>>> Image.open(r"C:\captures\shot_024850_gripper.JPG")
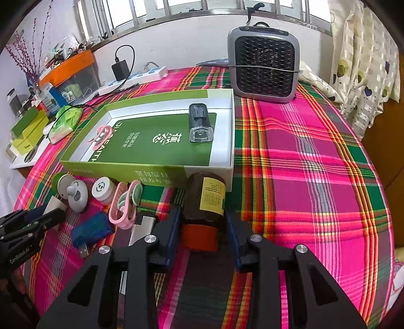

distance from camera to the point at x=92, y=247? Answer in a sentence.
Measured from the camera, the point at x=92, y=247 is 11.4 centimetres away.
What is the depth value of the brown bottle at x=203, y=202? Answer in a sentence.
The distance from the camera to the brown bottle at x=203, y=202 is 10.3 centimetres.
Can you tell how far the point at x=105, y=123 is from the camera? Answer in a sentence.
The point at x=105, y=123 sits 25.1 centimetres from the camera.
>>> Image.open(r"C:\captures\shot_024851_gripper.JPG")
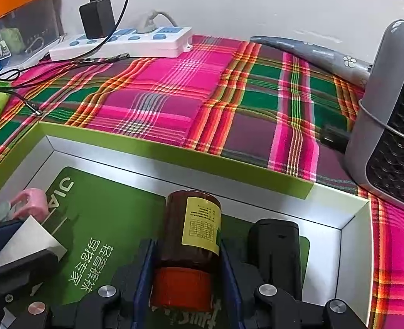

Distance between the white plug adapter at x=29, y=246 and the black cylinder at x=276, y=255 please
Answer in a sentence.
The white plug adapter at x=29, y=246 and the black cylinder at x=276, y=255 are 13.3 centimetres apart.
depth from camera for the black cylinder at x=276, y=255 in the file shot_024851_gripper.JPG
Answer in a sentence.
The depth of the black cylinder at x=276, y=255 in the file shot_024851_gripper.JPG is 10.2 centimetres.
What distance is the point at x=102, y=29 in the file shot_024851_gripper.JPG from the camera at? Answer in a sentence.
The point at x=102, y=29 in the file shot_024851_gripper.JPG lies at roughly 31.1 centimetres from the camera.
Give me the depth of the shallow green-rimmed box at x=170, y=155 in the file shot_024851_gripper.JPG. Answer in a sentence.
By my estimate, the shallow green-rimmed box at x=170, y=155 in the file shot_024851_gripper.JPG is 13.6 centimetres from the camera.
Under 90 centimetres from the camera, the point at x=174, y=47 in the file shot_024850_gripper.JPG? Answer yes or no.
Yes.
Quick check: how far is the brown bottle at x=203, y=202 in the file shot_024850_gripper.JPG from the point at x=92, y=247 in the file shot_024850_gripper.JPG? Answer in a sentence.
The real-world distance between the brown bottle at x=203, y=202 in the file shot_024850_gripper.JPG and the point at x=92, y=247 in the file shot_024850_gripper.JPG is approximately 12.5 centimetres.
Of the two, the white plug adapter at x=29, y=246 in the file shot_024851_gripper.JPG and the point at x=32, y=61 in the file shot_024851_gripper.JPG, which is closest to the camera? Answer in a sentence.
Comparing how far the white plug adapter at x=29, y=246 in the file shot_024851_gripper.JPG and the point at x=32, y=61 in the file shot_024851_gripper.JPG are from the camera, the nearer is the white plug adapter at x=29, y=246 in the file shot_024851_gripper.JPG.
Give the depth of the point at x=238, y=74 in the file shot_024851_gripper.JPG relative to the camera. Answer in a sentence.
The camera sees the point at x=238, y=74 in the file shot_024851_gripper.JPG at a depth of 26.5 centimetres.
